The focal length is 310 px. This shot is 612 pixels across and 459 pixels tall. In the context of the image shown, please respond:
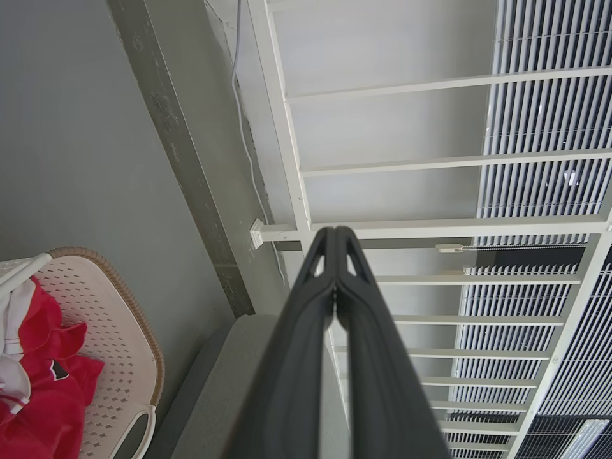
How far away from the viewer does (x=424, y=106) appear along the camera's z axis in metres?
0.907

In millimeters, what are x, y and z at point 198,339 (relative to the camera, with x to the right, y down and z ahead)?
(-275, 282, 820)

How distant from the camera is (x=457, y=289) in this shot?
3.784 ft

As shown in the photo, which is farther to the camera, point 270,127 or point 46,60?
point 270,127

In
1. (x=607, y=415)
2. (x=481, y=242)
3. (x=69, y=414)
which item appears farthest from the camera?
(x=607, y=415)

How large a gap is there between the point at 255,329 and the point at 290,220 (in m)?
0.532

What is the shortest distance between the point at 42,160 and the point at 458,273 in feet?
3.594

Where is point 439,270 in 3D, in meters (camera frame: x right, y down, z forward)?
(0.498, 0.153, 1.141)

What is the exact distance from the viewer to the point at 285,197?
1.157m

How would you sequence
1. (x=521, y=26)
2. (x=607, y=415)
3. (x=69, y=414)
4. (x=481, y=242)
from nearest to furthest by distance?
1. (x=69, y=414)
2. (x=521, y=26)
3. (x=481, y=242)
4. (x=607, y=415)

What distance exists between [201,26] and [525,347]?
145.4 centimetres

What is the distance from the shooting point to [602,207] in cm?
76.1

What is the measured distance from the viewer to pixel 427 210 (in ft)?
3.620

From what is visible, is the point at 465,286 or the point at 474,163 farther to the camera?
the point at 465,286

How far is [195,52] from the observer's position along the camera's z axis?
0.703 m

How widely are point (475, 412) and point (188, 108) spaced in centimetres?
165.2

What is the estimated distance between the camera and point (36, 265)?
30.6 centimetres

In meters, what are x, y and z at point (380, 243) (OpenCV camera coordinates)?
(0.272, 0.050, 1.131)

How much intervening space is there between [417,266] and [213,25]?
39.86 inches

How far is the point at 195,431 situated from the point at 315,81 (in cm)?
91.5

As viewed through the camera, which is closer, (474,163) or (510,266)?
(474,163)

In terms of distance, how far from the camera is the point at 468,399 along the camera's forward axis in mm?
1330

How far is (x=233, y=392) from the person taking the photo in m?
0.627
